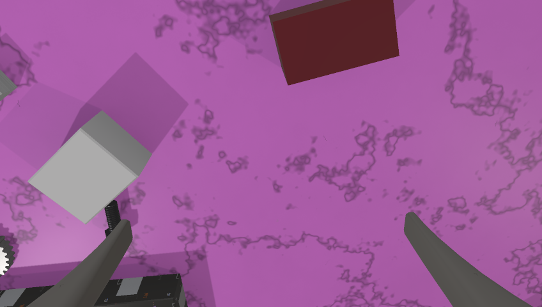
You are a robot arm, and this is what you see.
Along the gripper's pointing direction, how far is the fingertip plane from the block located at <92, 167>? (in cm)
About 9.7 centimetres along the axis.
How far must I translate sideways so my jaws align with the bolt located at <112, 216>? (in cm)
That's 11.7 centimetres to the left.
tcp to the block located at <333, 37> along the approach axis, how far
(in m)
0.086 metres.
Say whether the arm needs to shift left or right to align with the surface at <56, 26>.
Left!
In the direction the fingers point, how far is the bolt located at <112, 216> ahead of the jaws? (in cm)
About 12.6 centimetres along the axis.
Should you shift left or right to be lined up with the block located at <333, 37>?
Right.
